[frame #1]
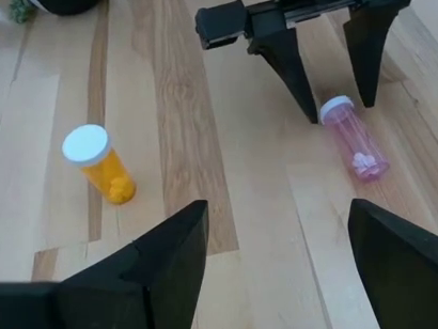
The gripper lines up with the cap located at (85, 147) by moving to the left.
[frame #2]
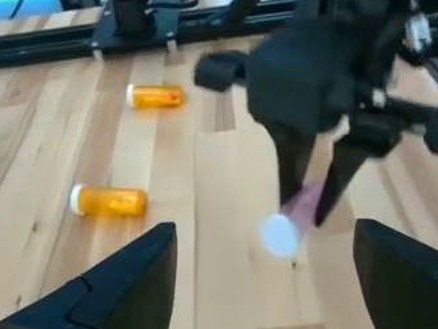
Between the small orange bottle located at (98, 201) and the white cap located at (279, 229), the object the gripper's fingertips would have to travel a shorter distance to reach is the white cap.
